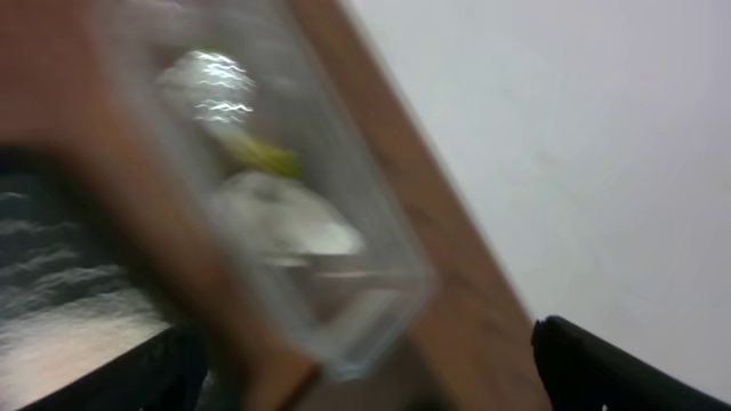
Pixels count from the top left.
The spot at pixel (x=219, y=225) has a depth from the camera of 13.3 in.
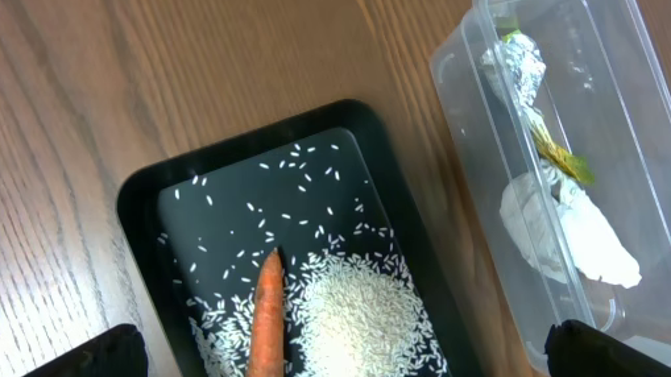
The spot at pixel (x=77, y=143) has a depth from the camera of 11.6 in.
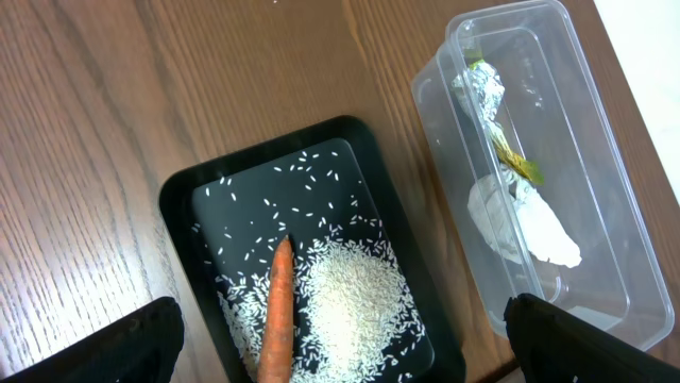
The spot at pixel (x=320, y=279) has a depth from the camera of 12.6 in.
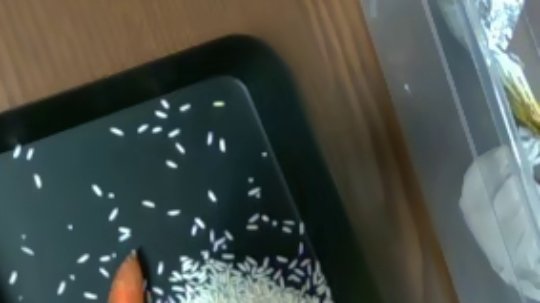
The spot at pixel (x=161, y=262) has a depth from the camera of 12.4 in.
